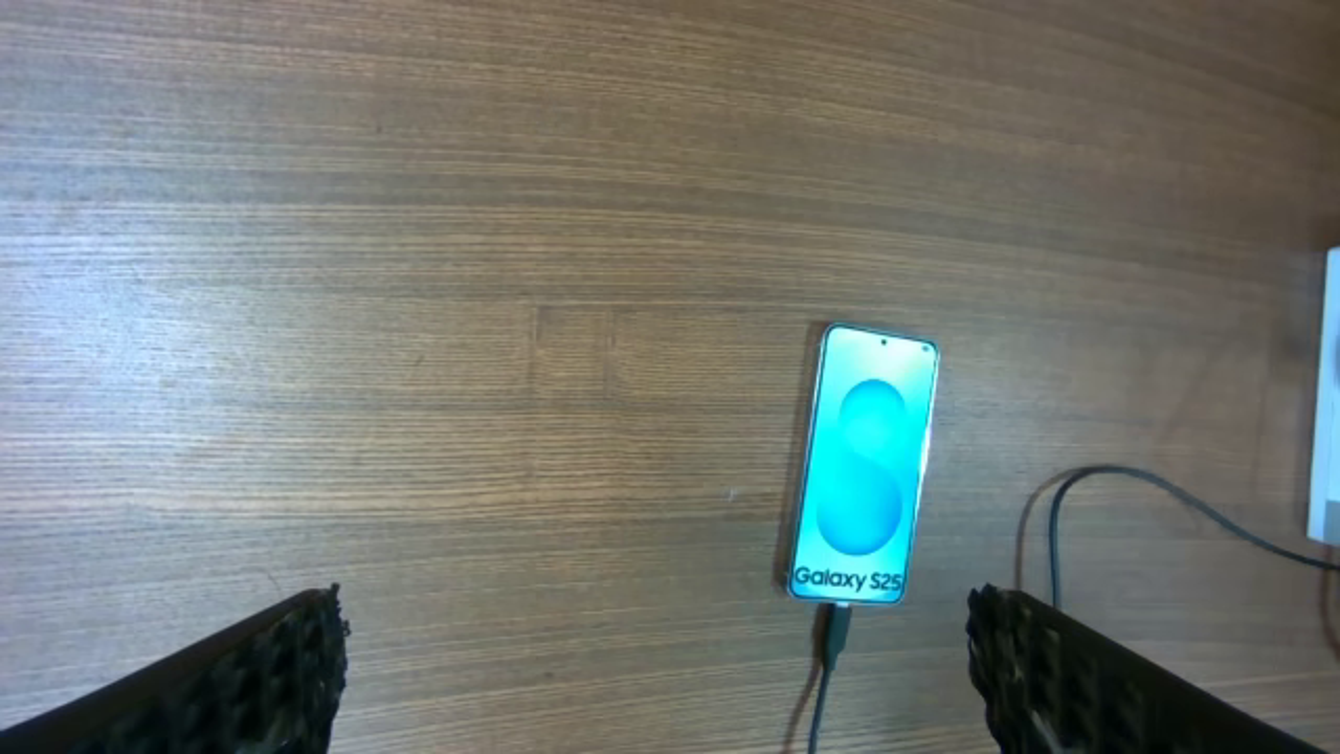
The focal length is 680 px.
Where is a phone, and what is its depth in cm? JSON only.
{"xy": [867, 449], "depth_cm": 36.4}
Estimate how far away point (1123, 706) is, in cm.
6.9
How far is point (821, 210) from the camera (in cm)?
36.3
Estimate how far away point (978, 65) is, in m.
0.388
